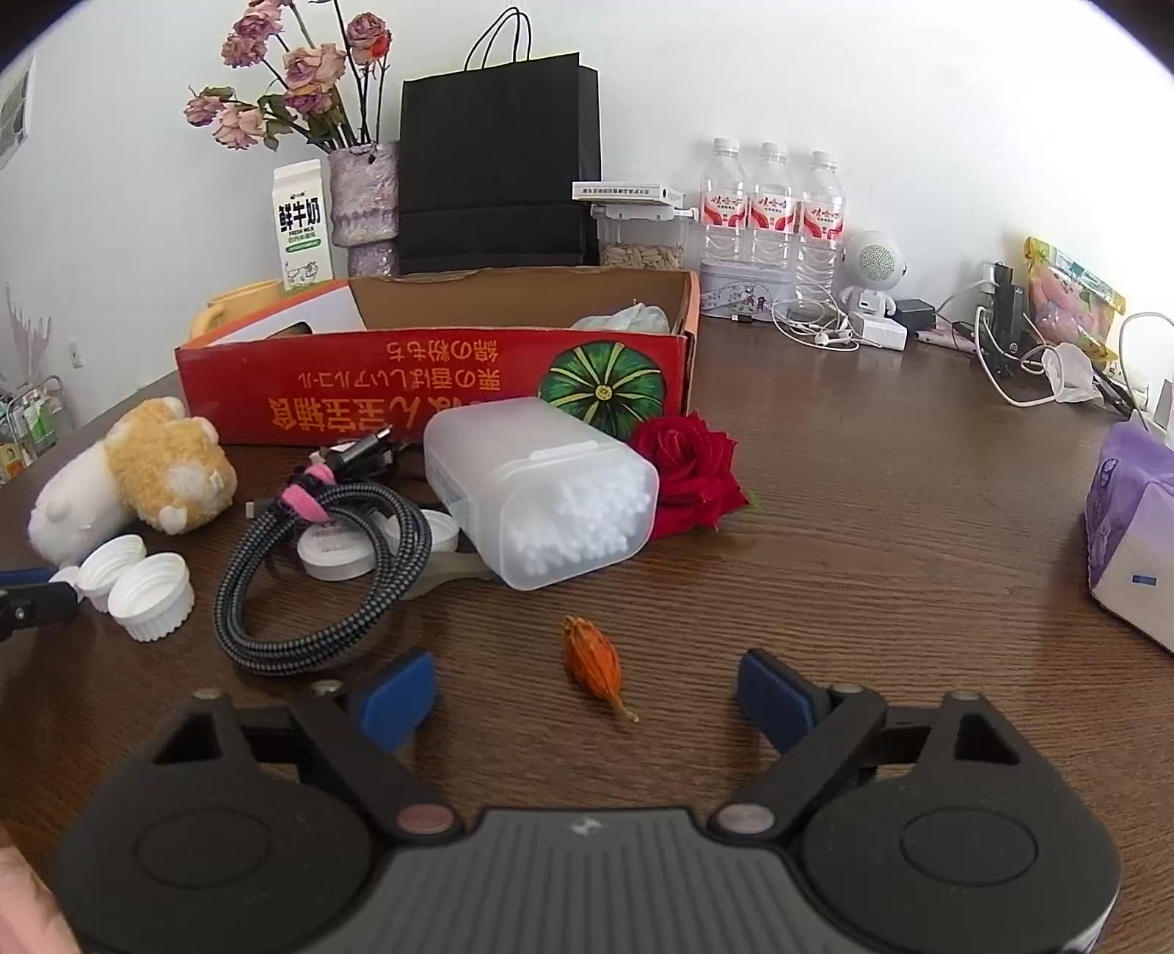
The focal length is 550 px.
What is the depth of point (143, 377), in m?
1.012
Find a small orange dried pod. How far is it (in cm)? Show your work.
Location: (593, 660)
Endpoints: (574, 677), (619, 663)
Span in pixels = √((619 - 574)² + (677 - 663)²) = 47 px
Physical span ≈ 1.4 cm
Depth = focal length · physical span / span in pixels = 550 · 1.4 / 47 = 16.4 cm
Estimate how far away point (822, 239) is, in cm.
56.9
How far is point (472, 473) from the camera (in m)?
0.183
